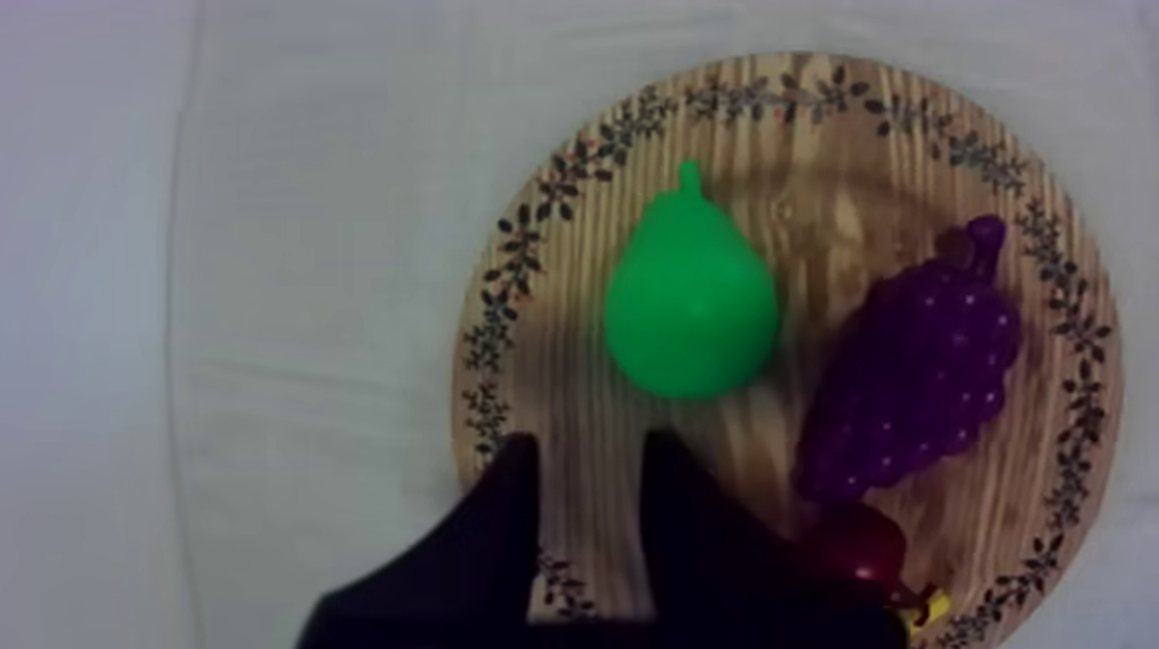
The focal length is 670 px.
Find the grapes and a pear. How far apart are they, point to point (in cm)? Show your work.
Grapes: pixel (913, 384), depth ~ 23.4 cm
Pear: pixel (689, 308), depth ~ 24.4 cm
Difference across the image ~ 9.3 cm
Depth difference = 24.4 - 23.4 = 1.0 cm
Straight-line distance = sqrt(difference across the image**2 + depth difference**2) = sqrt(9.3**2 + 1.0**2) = 9.4 cm
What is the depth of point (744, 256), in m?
0.249
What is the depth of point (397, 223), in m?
0.341
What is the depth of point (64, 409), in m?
0.308
